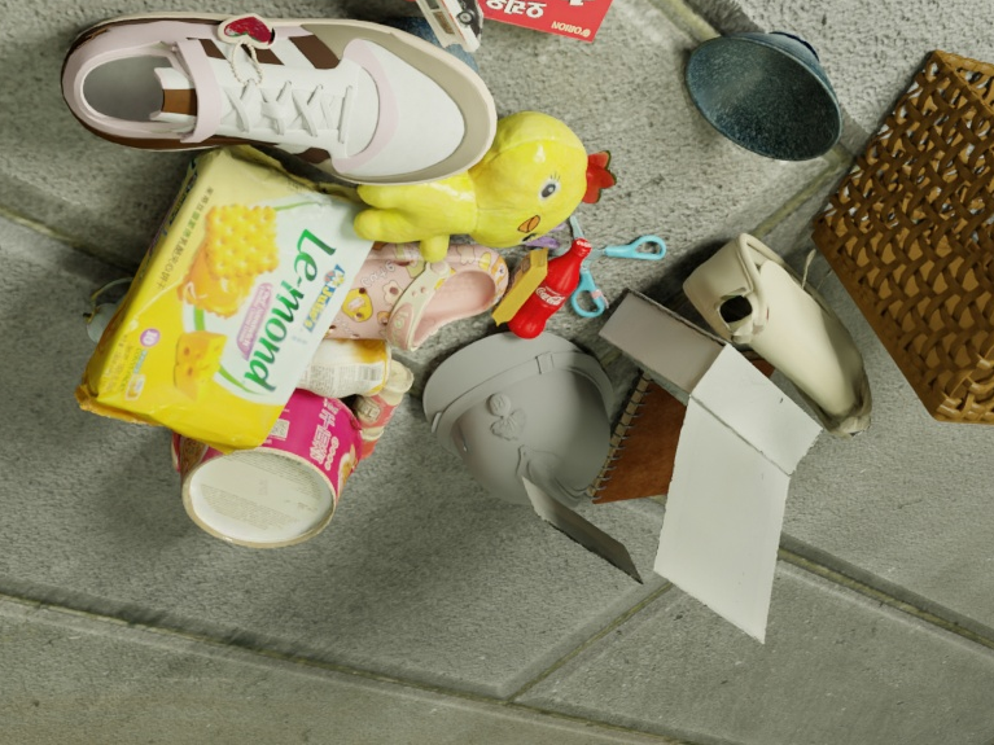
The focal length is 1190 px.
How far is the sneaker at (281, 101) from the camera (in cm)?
78.5
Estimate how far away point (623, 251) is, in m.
1.101
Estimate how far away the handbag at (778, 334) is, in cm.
112.6
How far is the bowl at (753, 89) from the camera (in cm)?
96.4
